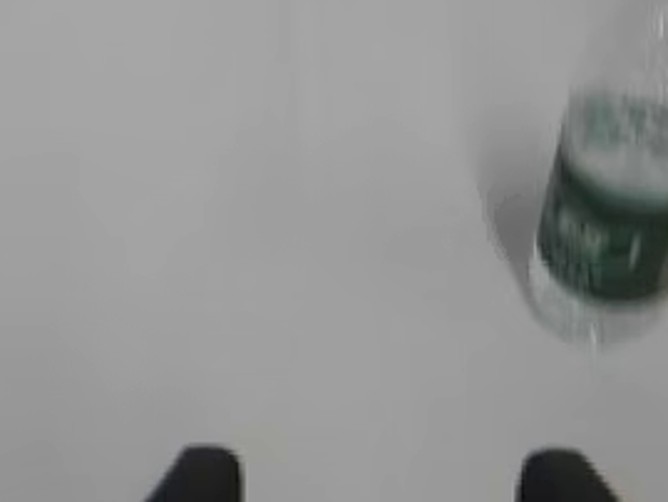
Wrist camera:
(1) What's the 3D distance point 33,127 to point 482,232 (centimeters)? Use a full sentence.
Solution: Point 482,232 lies at a distance from point 33,127 of about 21.4 cm.
(2) What's the 3D distance point 371,423 to point 346,28 (centimeters)? Use a full sentence.
Solution: Point 346,28 lies at a distance from point 371,423 of about 25.7 cm.
(3) What's the 3D distance point 609,296 to point 112,408 (centimeters)? Use a full sentence.
Solution: Point 112,408 lies at a distance from point 609,296 of about 19.3 cm.
(4) What's the distance from my viewpoint to point 609,296 (centimeters)? Use a full sentence.
Solution: Along the camera's viewing axis, point 609,296 is 47.2 cm out.
(5) Which is nearer to the camera, would you say: point 371,423 or point 33,127? Use a full sentence.
Solution: Measured from the camera, the closer of point 371,423 and point 33,127 is point 371,423.
(6) What is the depth value of point 482,232 (centimeters)? Use a full sentence.
Solution: The distance between the camera and point 482,232 comes out to 54.1 cm.
